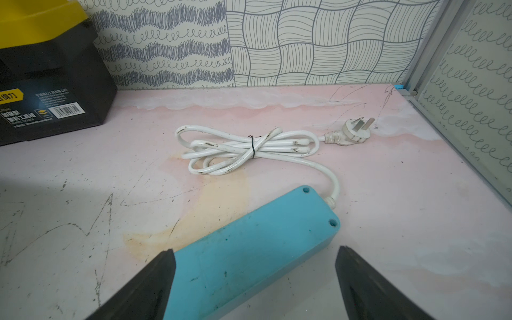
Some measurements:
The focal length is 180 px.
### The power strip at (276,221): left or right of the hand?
right

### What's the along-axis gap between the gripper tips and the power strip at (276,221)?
2 inches

